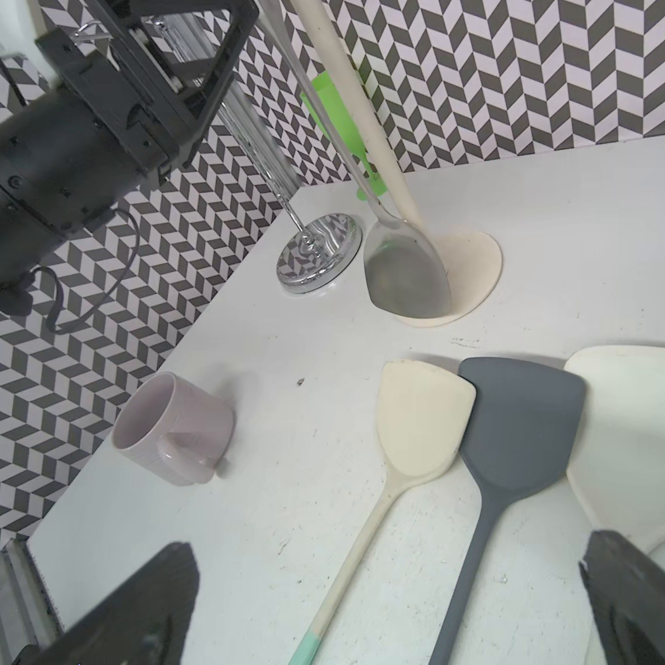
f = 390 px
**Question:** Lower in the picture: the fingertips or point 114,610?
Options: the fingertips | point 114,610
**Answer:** point 114,610

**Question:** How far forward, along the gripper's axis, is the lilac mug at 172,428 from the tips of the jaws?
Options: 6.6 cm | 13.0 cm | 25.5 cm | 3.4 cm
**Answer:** 25.5 cm

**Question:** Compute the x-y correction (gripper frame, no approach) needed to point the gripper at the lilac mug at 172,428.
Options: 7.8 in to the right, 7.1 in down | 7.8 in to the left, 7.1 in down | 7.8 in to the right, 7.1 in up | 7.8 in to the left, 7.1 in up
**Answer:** 7.8 in to the left, 7.1 in down

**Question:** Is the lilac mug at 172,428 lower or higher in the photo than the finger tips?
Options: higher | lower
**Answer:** higher

